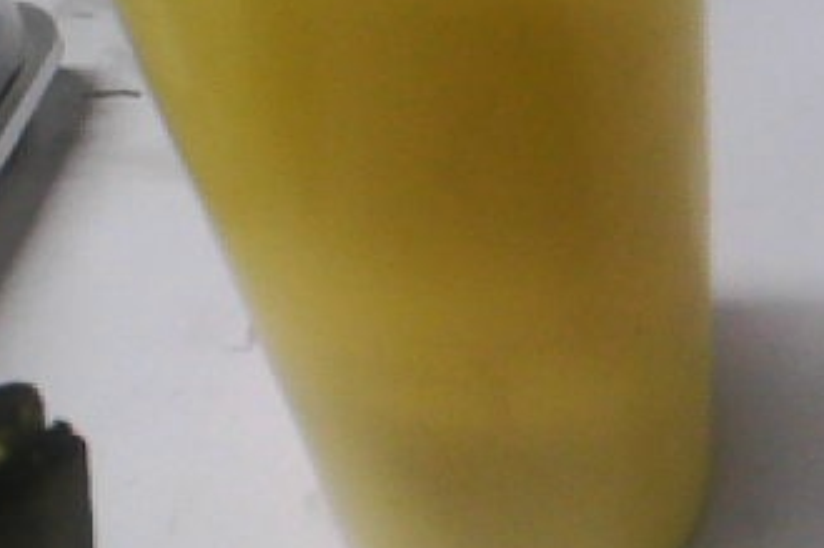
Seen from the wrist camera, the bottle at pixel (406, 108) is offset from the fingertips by 7 mm to the left.
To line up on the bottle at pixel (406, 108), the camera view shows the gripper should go up.
